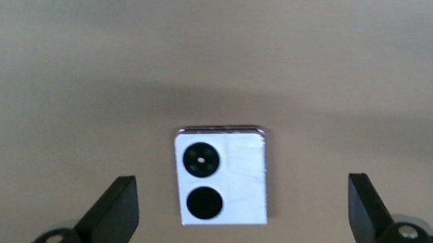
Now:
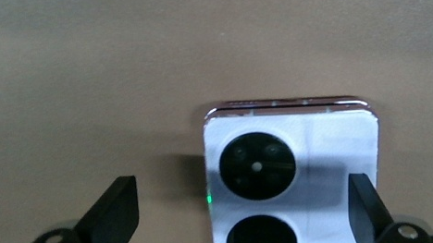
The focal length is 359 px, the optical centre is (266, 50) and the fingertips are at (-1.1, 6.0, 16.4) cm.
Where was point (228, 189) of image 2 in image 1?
[186, 171]
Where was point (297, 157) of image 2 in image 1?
[221, 156]
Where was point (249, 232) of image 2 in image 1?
[198, 195]
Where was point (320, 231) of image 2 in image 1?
[235, 197]
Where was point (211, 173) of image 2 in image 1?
[178, 162]
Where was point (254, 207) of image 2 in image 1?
[201, 182]
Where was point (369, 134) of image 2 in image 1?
[258, 145]
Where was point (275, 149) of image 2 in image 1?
[210, 151]
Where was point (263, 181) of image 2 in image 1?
[204, 168]
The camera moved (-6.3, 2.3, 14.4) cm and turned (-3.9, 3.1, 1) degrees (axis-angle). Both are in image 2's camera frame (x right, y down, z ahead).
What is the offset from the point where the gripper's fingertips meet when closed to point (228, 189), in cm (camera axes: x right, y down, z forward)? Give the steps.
In image 1: (186, 171)
Lens distortion: small
Corrected for the turn = (186, 171) rotated by (3.9, -3.1, -1) degrees = (169, 147)
Shift in x = 169 − 228 = -59 px
Pixels from centre = 169 − 266 = -97 px
Depth = (focal length × move right − pixels from centre × move ahead) ÷ shift = (359 × (-6.3) − (-97) × 14.4) ÷ (-59) = (-2261.7 − (-1396.8)) ÷ (-59) = -864.9 ÷ (-59) = 14.7 cm
Right of the camera = (x − centre x) × depth ÷ focal length = (228 − 266) × 14.7 ÷ 359 = -1.6 cm
Down from the camera = (y − centre y) × depth ÷ focal length = (189 − 50) × 14.7 ÷ 359 = 5.7 cm
Offset = (right, down, depth) − fingertips = (-1.6, 5.7, 14.7) − (-1.1, 6.0, 16.4) = (-0.5, -0.3, -1.7) cm
Would closing now pinch that exact spot? yes
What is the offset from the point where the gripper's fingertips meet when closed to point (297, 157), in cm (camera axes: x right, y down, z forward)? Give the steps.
In image 1: (221, 156)
Lens distortion: small
Corrected for the turn = (221, 156) rotated by (3.9, -3.1, -1) degrees = (204, 132)
Shift in x = 204 − 297 = -93 px
Pixels from centre = 204 − 266 = -62 px
Depth = (focal length × move right − pixels from centre × move ahead) ÷ shift = (359 × (-6.3) − (-62) × 14.4) ÷ (-93) = (-2261.7 − (-892.8)) ÷ (-93) = -1368.9 ÷ (-93) = 14.7 cm
Right of the camera = (x − centre x) × depth ÷ focal length = (297 − 266) × 14.7 ÷ 359 = 1.3 cm
Down from the camera = (y − centre y) × depth ÷ focal length = (157 − 50) × 14.7 ÷ 359 = 4.4 cm
Offset = (right, down, depth) − fingertips = (1.3, 4.4, 14.7) − (-1.1, 6.0, 16.4) = (2.4, -1.6, -1.7) cm
Would closing now pinch that exact spot? maybe
